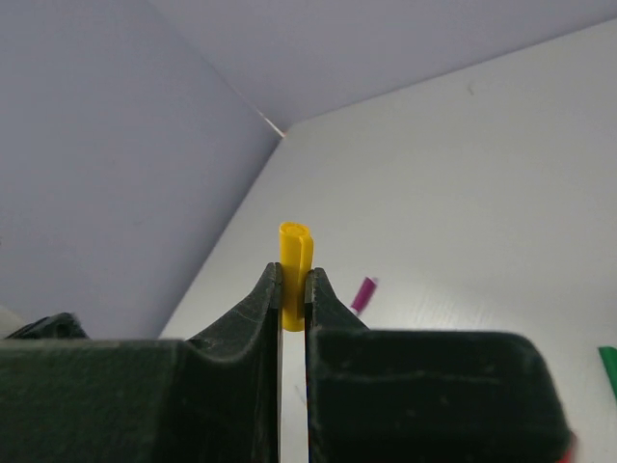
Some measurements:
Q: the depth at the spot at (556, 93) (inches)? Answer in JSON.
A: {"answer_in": 17.4}
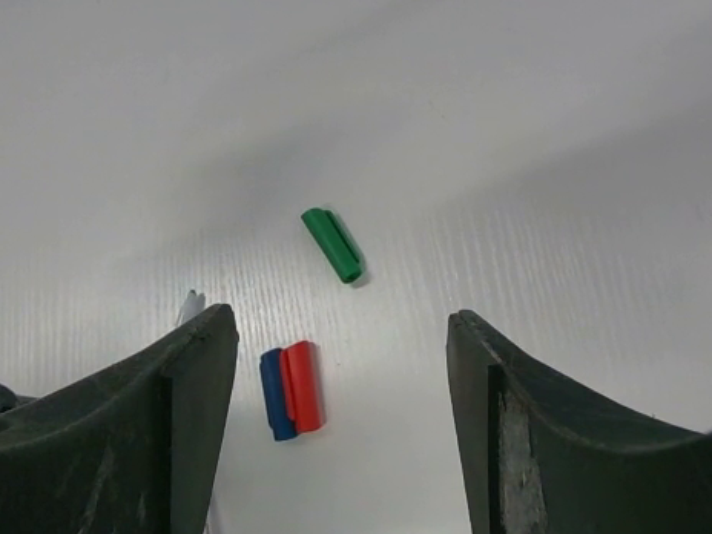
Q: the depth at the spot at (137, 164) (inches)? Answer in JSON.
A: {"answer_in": 14.0}
